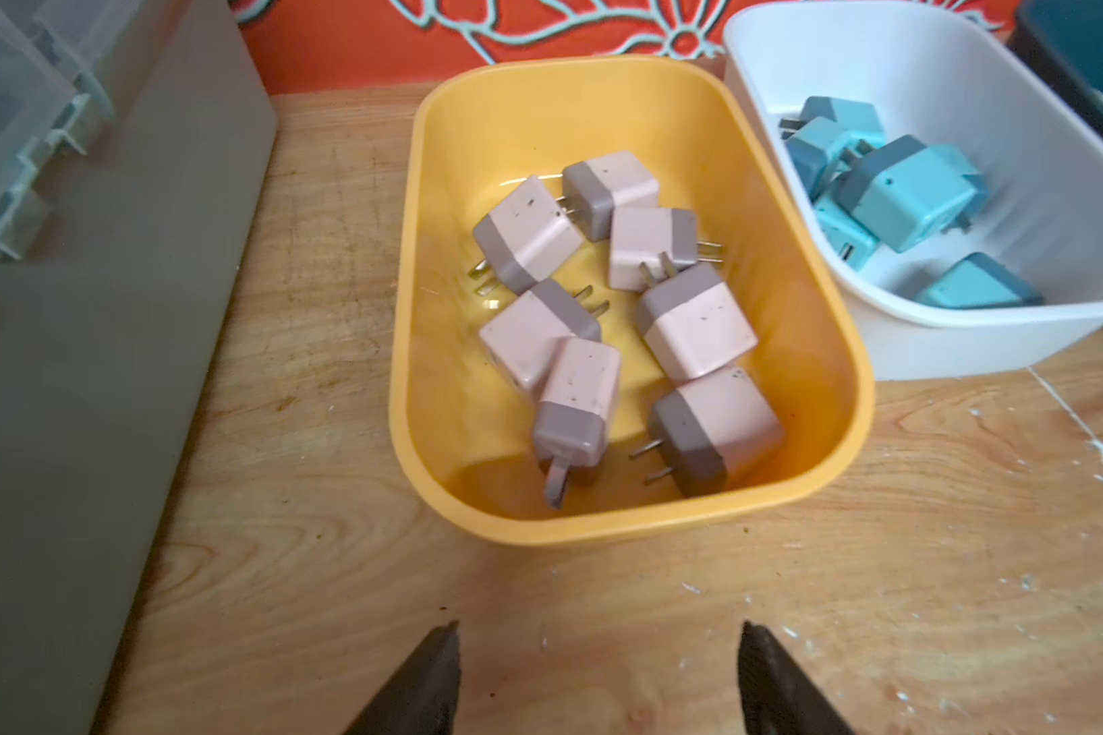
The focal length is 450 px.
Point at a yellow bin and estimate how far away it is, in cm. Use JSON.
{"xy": [515, 121], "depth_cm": 26.7}
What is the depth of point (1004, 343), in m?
0.190
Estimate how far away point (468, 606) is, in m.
0.178
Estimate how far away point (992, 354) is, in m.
0.198
